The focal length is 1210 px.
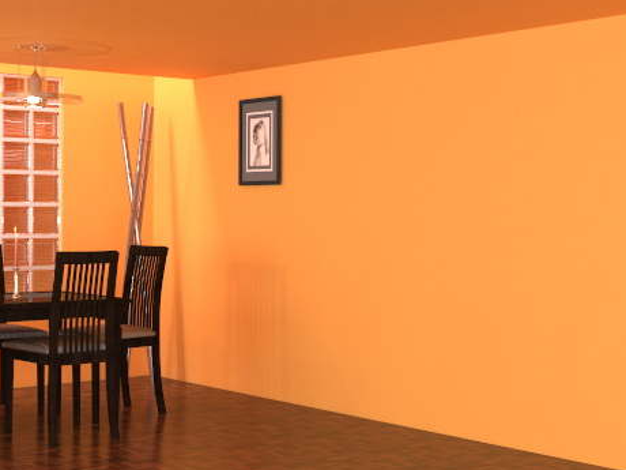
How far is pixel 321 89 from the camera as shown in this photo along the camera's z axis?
592cm

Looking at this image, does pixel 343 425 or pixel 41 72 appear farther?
pixel 41 72

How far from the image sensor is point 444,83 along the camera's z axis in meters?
5.26

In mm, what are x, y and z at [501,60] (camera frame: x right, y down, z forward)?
(785, -725, 4992)

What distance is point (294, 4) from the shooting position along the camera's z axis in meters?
4.34

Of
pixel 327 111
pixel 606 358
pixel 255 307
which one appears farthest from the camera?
pixel 255 307

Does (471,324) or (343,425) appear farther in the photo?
(343,425)

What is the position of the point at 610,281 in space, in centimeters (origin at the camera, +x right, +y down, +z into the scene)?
(113, 18, 457)

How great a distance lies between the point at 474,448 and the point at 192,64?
246 centimetres

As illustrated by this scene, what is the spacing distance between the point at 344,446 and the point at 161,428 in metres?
0.91

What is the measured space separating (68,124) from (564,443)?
11.3 ft

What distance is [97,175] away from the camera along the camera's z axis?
22.8 ft

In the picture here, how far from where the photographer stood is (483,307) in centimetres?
509

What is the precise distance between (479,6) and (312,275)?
6.70ft

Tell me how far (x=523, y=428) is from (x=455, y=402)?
0.39 m

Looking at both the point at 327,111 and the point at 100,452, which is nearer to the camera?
the point at 100,452

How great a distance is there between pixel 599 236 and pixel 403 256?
1110 millimetres

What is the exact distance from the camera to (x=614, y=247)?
4554 mm

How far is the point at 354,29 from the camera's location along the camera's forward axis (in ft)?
16.1

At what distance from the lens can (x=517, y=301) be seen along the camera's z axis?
16.2 ft

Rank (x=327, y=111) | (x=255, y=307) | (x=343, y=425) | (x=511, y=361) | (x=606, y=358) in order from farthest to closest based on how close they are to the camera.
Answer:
1. (x=255, y=307)
2. (x=327, y=111)
3. (x=343, y=425)
4. (x=511, y=361)
5. (x=606, y=358)

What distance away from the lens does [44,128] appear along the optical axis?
6.75m

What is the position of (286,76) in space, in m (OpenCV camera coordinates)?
(-0.13, -0.81, 6.14)
